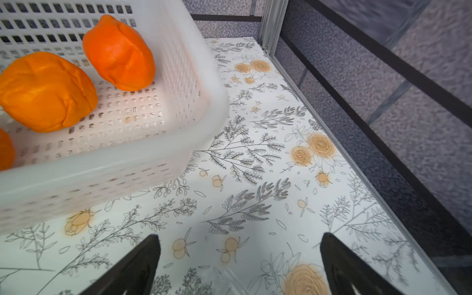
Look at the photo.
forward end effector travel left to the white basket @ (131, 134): 124 mm
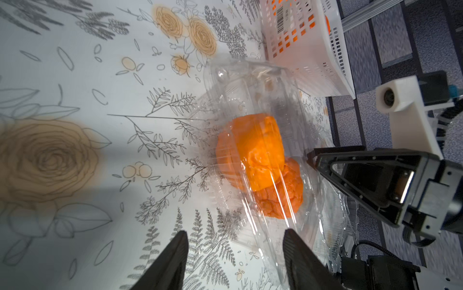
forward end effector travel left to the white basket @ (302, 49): 203 mm
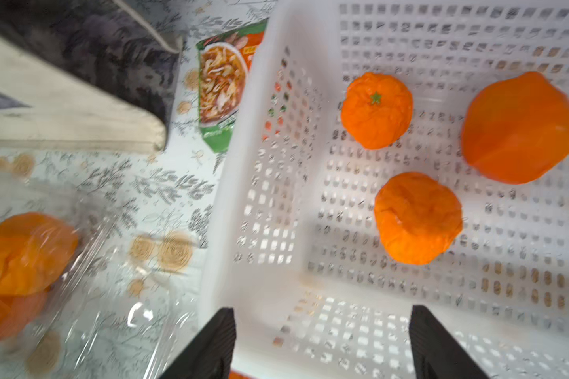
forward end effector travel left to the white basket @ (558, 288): 96 mm
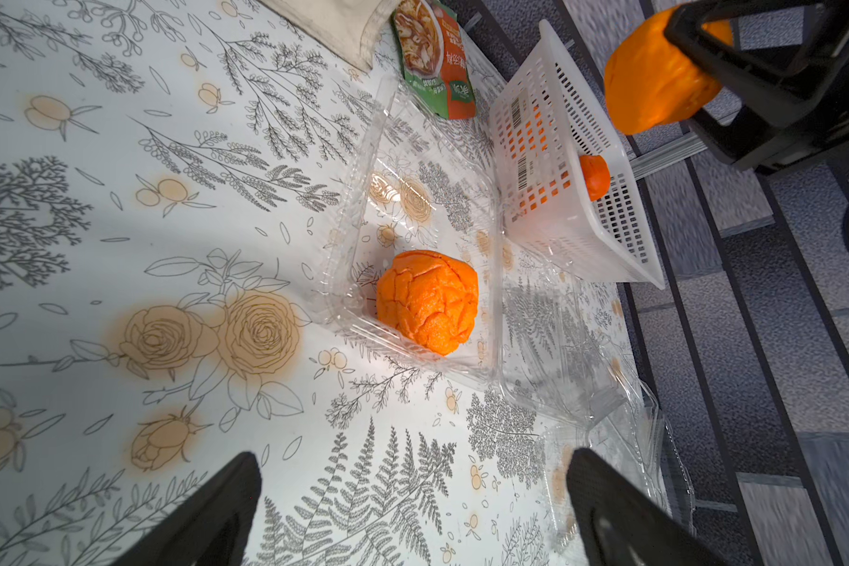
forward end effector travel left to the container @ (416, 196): 230 mm
